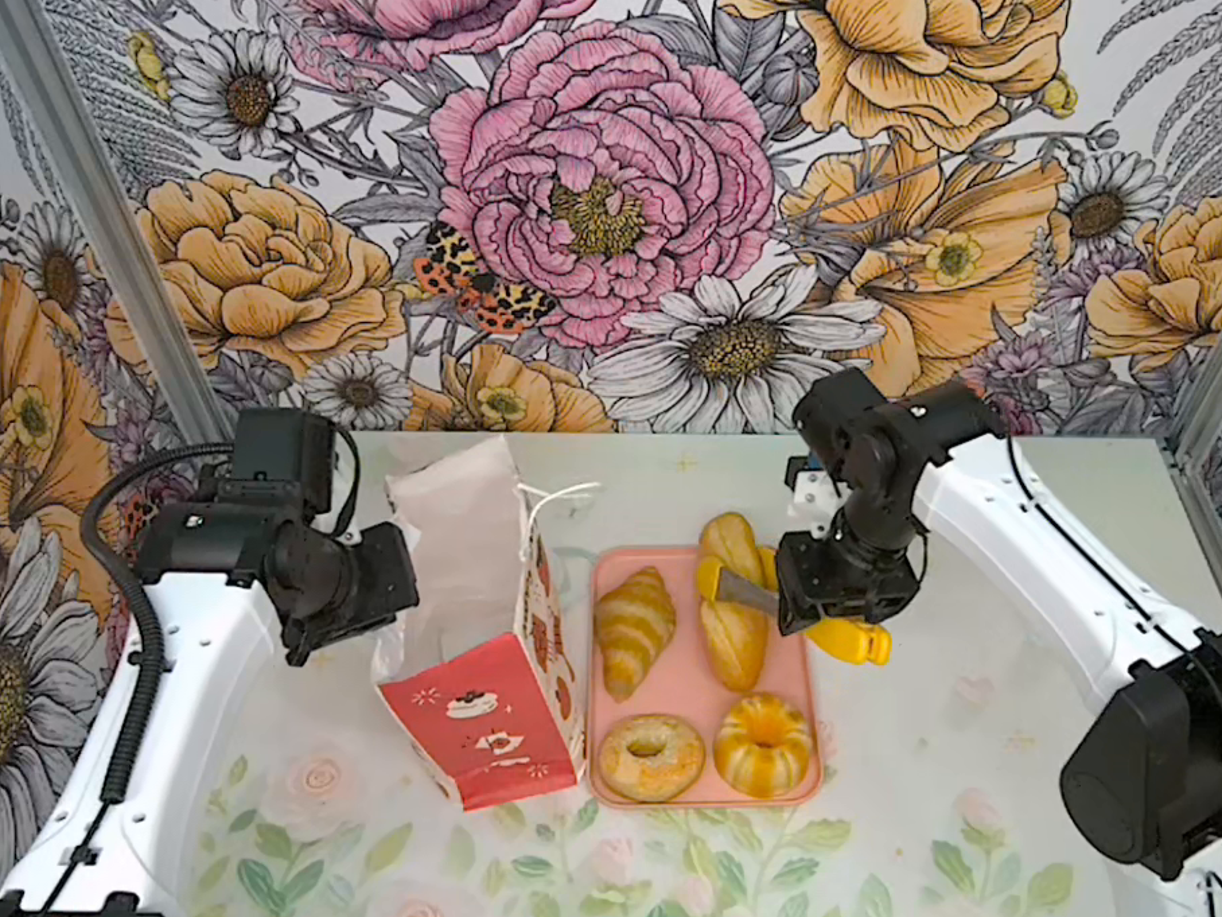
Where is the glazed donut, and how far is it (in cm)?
(642, 758), 93.7 cm
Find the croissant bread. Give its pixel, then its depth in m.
(633, 620), 1.029 m
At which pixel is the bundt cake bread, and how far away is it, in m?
(763, 743), 0.942 m
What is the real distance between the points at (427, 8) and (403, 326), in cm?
35.4
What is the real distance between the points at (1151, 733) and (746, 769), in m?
0.453
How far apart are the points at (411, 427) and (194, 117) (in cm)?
42.0
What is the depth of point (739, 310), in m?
1.130
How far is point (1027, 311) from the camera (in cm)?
114.4
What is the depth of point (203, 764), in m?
0.493
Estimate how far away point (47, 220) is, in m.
0.946
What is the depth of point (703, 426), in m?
1.266
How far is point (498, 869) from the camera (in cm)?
90.5
